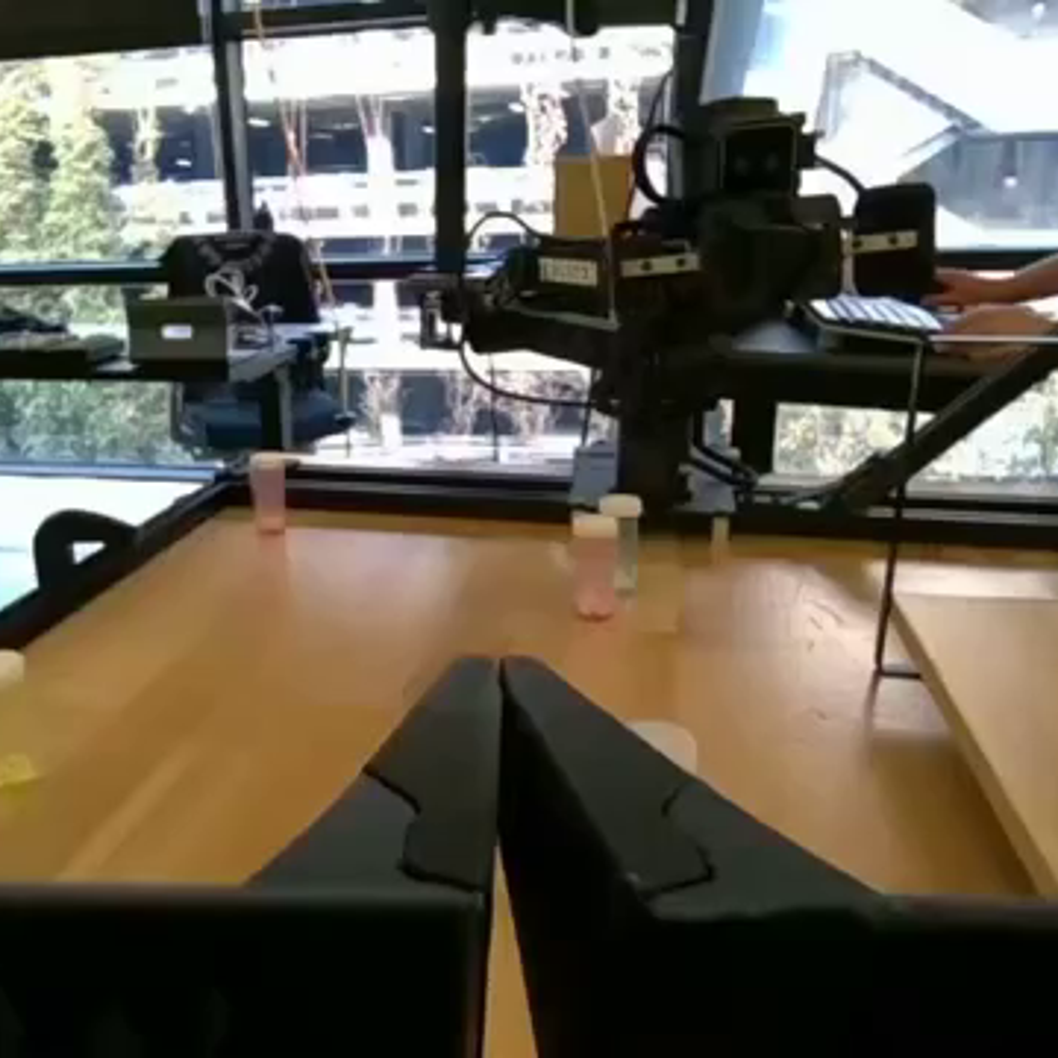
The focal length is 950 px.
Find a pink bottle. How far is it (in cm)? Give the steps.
Location: (595, 530)
Edge pixels: (596, 515), (596, 618)
Size in pixels = 618 - 515 = 103 px
Actual size ≈ 6.6 cm
Depth = focal length × actual size / size in pixels = 950 × 6.6 / 103 = 60.9 cm
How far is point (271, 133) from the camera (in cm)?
308.4
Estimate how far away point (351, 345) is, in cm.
321.4
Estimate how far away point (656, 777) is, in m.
0.074
